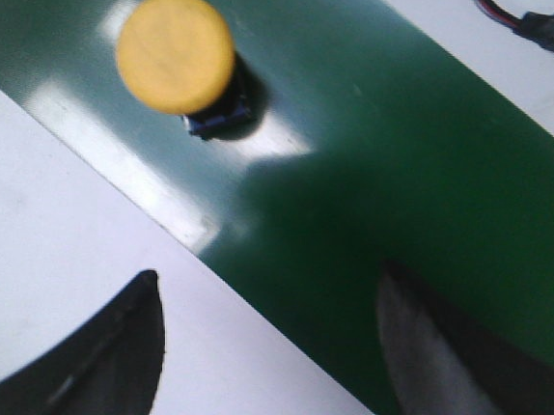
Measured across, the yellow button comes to 3.6 cm.
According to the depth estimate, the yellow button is 14.5 cm from the camera.
